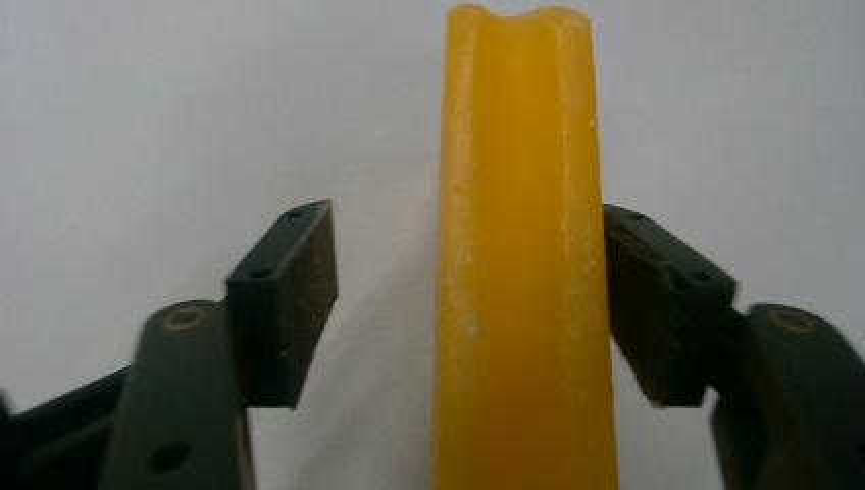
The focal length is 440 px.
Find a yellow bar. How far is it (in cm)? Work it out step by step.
Pixel: (523, 390)
Edge pixels: (441, 248), (602, 248)
Span in pixels = 602 - 441 = 161 px
True span ≈ 2.8 cm
Depth = focal length * true span / span in pixels = 440 * 2.8 / 161 = 7.7 cm
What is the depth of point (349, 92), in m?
0.159
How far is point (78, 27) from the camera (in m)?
0.167
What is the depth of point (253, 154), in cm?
15.4
